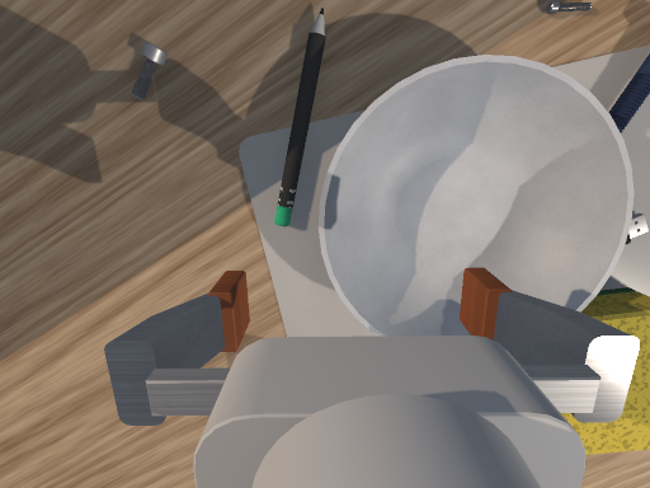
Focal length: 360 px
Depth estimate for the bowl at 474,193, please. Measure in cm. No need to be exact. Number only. 22
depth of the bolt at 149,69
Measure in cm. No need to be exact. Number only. 20
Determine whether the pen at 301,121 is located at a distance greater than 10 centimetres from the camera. Yes
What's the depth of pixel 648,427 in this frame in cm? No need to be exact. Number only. 22
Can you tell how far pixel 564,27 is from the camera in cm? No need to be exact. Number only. 20
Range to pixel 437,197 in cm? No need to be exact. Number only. 22
